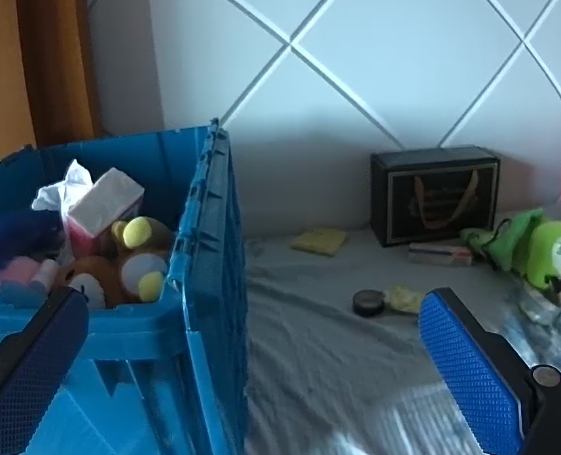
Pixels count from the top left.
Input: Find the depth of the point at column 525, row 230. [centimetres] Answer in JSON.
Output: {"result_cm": 63.0}
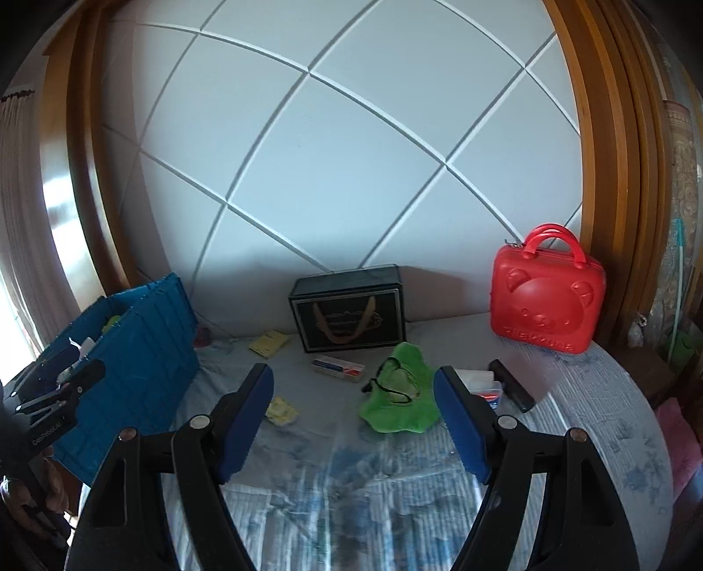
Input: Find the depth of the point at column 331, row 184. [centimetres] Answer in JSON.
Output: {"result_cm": 64.0}
